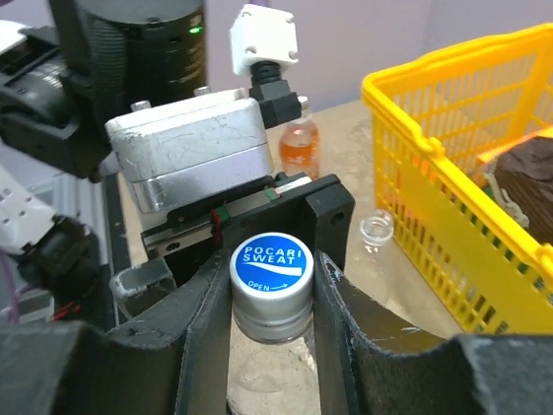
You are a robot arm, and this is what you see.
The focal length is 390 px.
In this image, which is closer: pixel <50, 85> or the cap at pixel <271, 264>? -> The cap at pixel <271, 264>.
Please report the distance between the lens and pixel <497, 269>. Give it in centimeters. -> 36.6 cm.
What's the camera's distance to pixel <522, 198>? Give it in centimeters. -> 35.0 cm.
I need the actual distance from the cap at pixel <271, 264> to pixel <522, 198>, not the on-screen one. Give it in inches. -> 12.7 in.
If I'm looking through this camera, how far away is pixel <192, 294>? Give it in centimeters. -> 9.6 cm.
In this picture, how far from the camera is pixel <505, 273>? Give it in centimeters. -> 35.7 cm.
